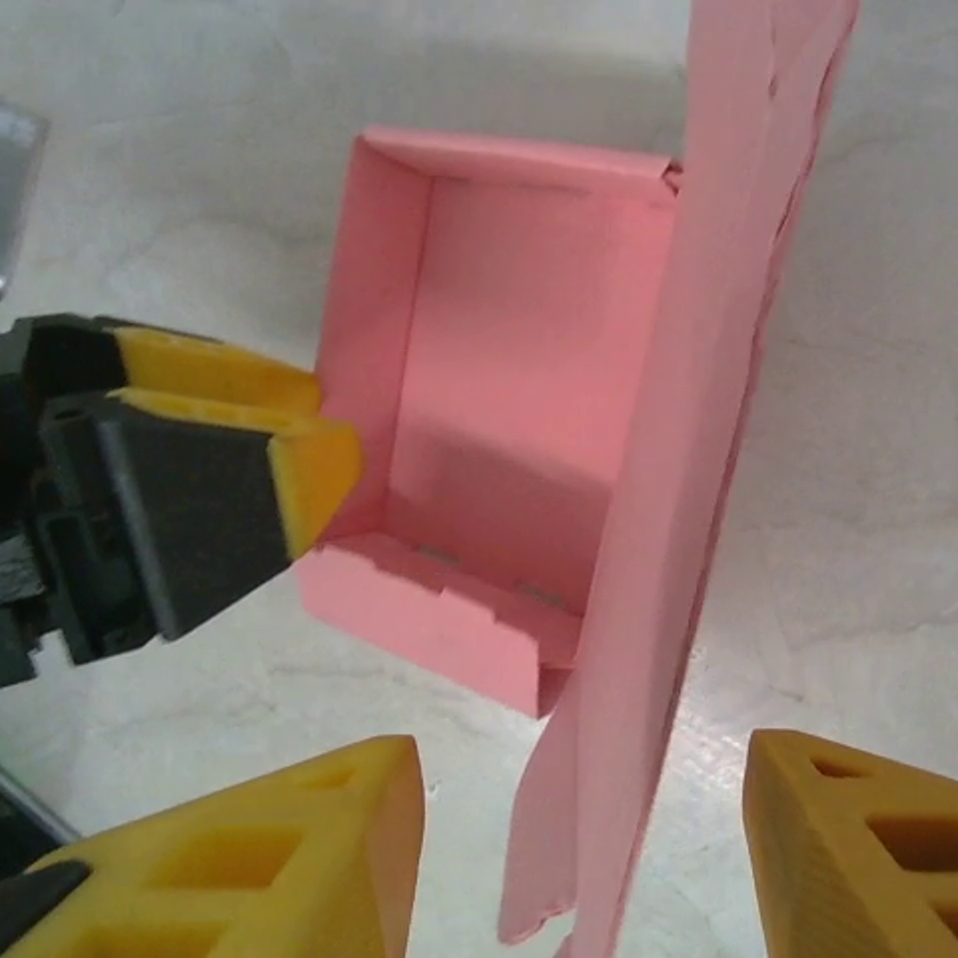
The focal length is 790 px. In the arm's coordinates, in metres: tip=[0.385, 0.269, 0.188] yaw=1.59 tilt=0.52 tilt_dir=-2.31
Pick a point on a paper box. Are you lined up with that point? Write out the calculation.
Paper box: pixel (507, 360)
Spot straight below the gripper: (782, 534)
Error right in the image ≈ -0.098 m
Error up in the image ≈ 0.058 m
Image right, in the arm's axes = (cos(yaw), sin(yaw)) = (cos(1.59), sin(1.59)) = (-0.019, 1.000)
Image up, in the arm's axes = (-sin(yaw), cos(yaw)) = (-1.000, -0.019)
Move = error right × image right + error up × image up = -0.098 × (-0.019, 1.000) + 0.058 × (-1.000, -0.019) = (-0.056, -0.099) m
Goal = tip + move = (0.385, 0.269) + (-0.056, -0.099) = (0.329, 0.170) m
Length of the move = √((-0.056)² + (-0.099)²) = 0.114 m
Lined up (within 0.02 m)? 0.114 ≥ 0.02, so no
